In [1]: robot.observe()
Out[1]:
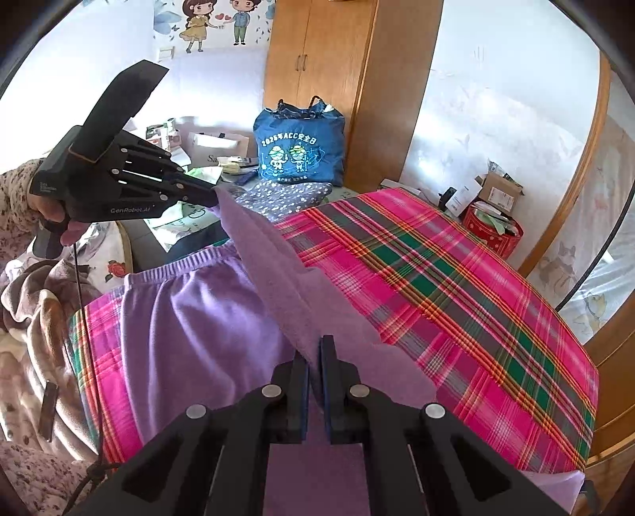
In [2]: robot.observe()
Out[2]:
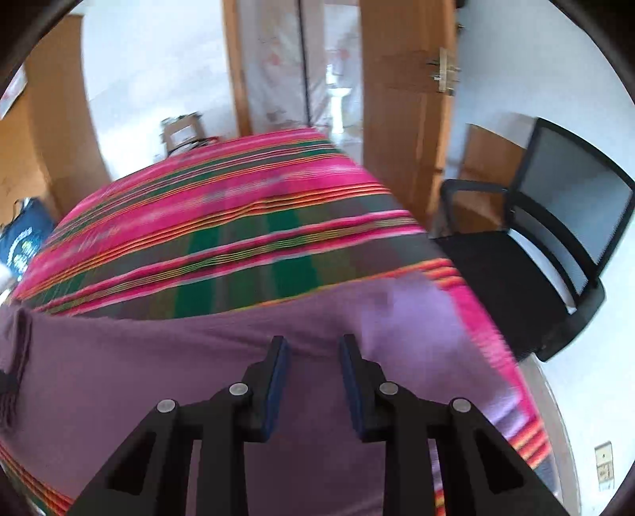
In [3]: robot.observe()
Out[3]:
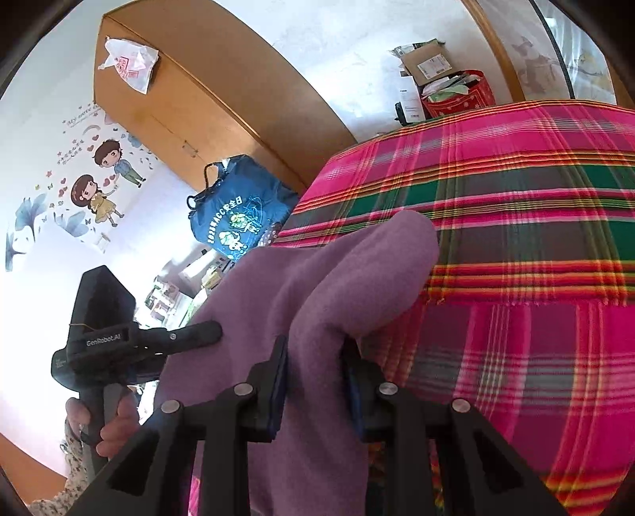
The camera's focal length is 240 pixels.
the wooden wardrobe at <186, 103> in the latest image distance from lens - 75.5 centimeters
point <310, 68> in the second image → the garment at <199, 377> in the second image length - 181.9 centimeters
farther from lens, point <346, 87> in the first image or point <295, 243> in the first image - point <346, 87> in the first image
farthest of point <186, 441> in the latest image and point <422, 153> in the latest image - point <422, 153> in the latest image
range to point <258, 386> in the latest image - 8.5 centimeters
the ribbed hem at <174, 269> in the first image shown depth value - 28.7 centimeters
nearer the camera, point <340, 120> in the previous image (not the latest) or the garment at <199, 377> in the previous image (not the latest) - the garment at <199, 377> in the previous image (not the latest)
